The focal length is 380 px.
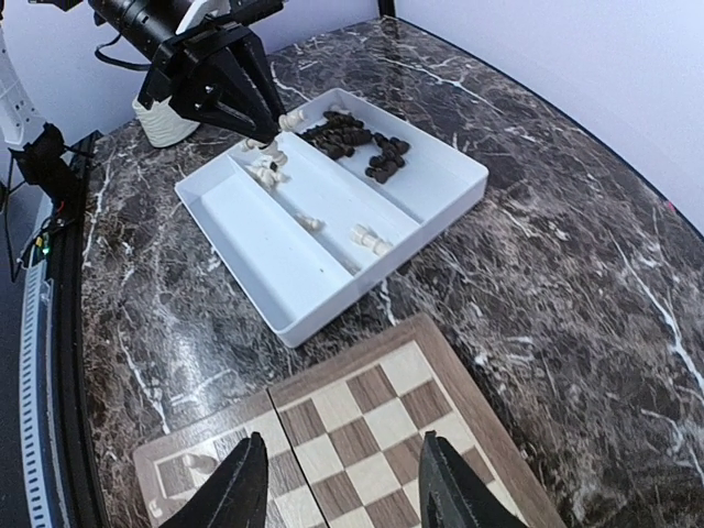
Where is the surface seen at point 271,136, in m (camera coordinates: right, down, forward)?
(-0.053, -0.096, 0.270)

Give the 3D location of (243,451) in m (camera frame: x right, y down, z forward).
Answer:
(-0.024, 0.046, 0.083)

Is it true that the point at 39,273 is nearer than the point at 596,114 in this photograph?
No

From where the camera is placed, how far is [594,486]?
214mm

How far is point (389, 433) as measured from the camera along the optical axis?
252mm

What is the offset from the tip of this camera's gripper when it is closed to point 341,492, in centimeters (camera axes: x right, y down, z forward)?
(-0.1, 10.8, 14.0)

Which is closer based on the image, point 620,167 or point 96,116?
point 620,167

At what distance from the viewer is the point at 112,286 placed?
41.1 cm

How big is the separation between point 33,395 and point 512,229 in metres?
0.588

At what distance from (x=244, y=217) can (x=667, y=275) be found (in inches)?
18.83

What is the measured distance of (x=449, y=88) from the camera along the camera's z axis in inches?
20.29

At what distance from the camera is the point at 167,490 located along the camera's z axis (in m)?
0.247

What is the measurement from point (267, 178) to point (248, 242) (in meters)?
0.088

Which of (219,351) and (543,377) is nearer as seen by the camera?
(543,377)

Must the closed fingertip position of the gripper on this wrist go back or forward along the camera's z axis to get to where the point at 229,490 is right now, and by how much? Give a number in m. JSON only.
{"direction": "back", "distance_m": 0.026}

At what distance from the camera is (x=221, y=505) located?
0.205ft

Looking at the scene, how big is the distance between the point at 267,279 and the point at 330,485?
0.207 meters

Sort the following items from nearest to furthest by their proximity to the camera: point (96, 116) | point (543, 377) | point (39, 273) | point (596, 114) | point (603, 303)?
point (543, 377) → point (603, 303) → point (596, 114) → point (39, 273) → point (96, 116)

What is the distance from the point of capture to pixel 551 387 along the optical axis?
26.8 centimetres

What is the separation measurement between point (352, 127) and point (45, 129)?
483 mm

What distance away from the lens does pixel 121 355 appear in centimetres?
35.4

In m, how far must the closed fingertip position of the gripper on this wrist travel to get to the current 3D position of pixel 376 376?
0.190

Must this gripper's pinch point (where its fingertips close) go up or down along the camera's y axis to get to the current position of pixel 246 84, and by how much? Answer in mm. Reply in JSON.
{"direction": "up", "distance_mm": 180}

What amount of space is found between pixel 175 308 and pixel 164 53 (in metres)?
0.262

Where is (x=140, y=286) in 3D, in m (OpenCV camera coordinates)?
(-0.238, 0.026, 0.402)

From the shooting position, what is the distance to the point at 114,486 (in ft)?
0.898

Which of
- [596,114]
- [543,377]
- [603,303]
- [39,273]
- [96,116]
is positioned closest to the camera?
[543,377]
